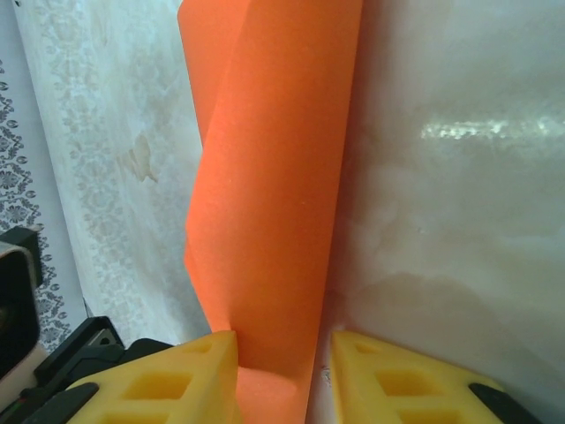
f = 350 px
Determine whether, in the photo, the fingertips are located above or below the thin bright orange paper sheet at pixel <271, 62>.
below
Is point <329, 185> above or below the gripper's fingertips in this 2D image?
above
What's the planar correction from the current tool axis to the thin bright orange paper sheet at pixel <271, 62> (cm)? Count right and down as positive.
(-0.3, -7.0)
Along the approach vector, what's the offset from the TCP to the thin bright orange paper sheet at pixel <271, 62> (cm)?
0.7
